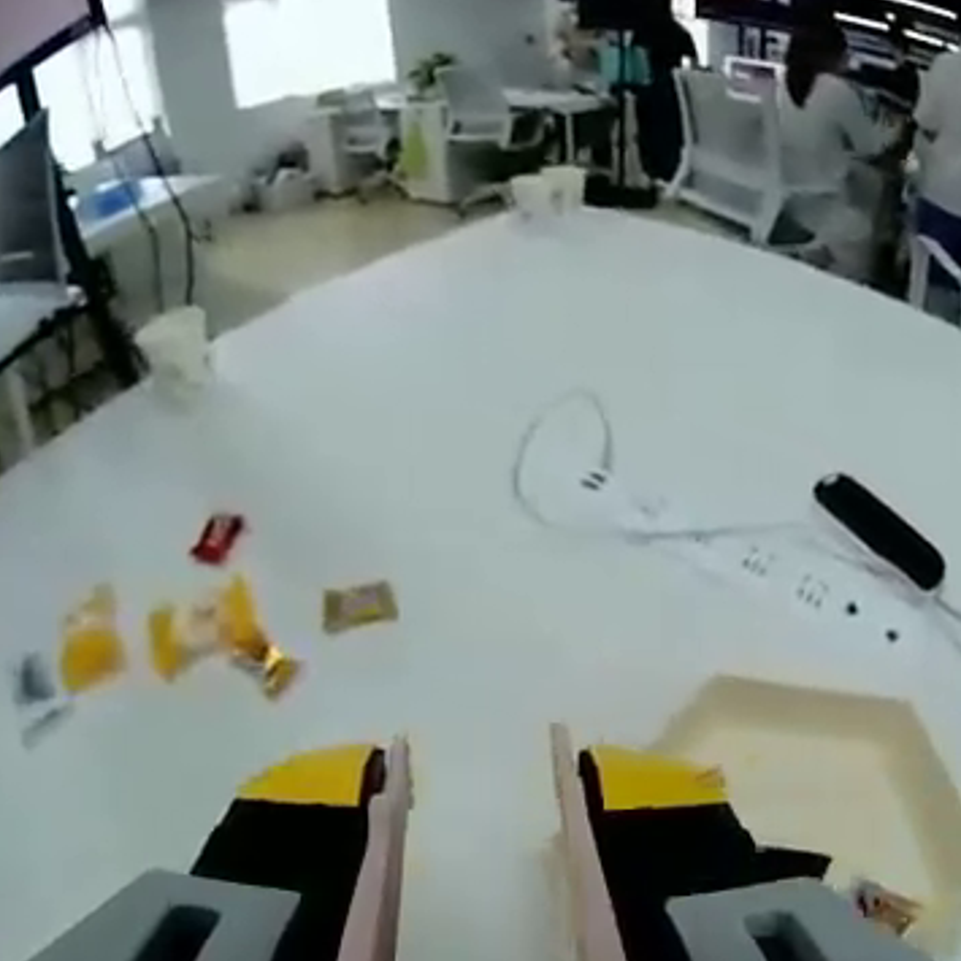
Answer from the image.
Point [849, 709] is 1 in above the table.
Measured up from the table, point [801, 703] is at 1 in.
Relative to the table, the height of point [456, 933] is 0 in.
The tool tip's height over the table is 6 in.
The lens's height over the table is 11 in.
